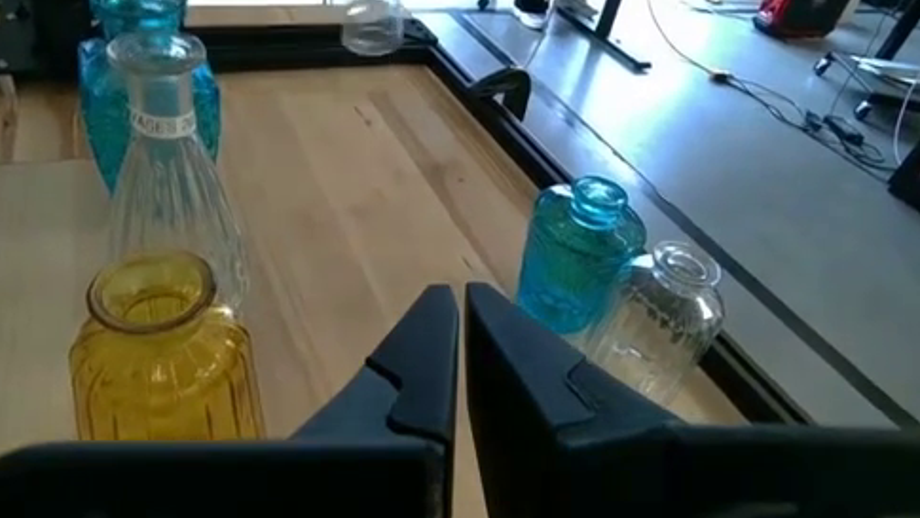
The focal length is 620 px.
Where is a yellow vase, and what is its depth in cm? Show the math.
Location: (164, 355)
Edges: (72, 355), (249, 342)
Size in pixels = √((249 − 72)² + (355 − 342)²) = 177 px
Physical size ≈ 5.3 cm
Depth = focal length × physical size / size in pixels = 620 × 5.3 / 177 = 18.6 cm
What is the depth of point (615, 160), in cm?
243.4
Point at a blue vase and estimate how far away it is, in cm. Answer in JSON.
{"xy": [585, 226], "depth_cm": 36.6}
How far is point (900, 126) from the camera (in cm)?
301.0
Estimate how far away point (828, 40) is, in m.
4.095
